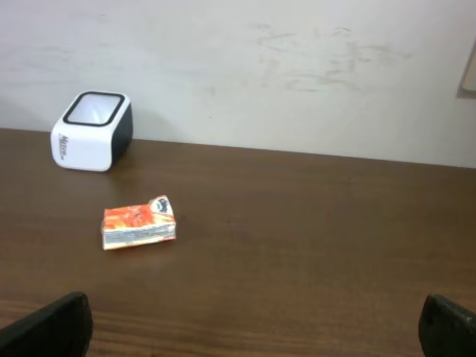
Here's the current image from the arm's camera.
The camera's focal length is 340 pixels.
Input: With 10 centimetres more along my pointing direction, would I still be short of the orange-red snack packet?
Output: Yes.
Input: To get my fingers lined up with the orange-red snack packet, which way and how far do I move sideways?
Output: 12.1 centimetres to the left.
